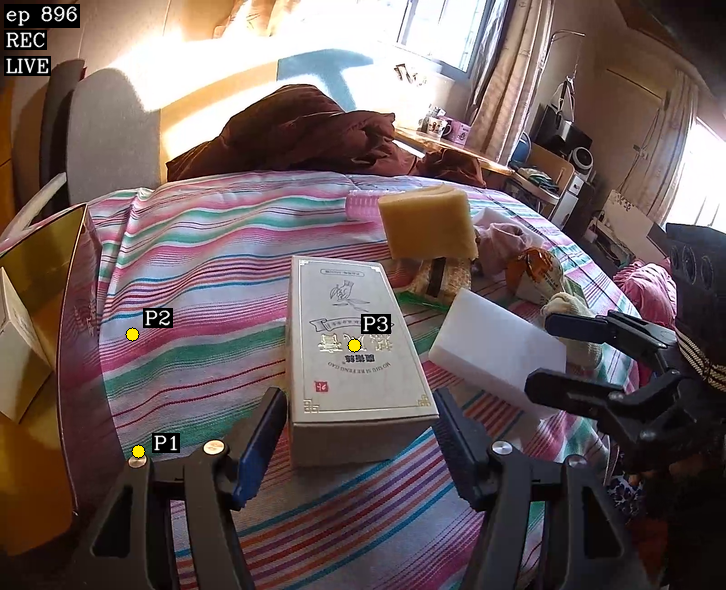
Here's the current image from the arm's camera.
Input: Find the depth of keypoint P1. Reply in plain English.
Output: The scene depth at keypoint P1 is 9.0 centimeters.
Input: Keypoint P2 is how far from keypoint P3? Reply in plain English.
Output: Taking depth into account, keypoint P3 and keypoint P2 are 14.2 centimeters apart.
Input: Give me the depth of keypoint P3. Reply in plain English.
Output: Keypoint P3 has a depth from the camera of 10.5 centimeters.
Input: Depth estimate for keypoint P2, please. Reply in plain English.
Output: From the viewpoint of this photo, keypoint P2 is 13.3 centimeters away.
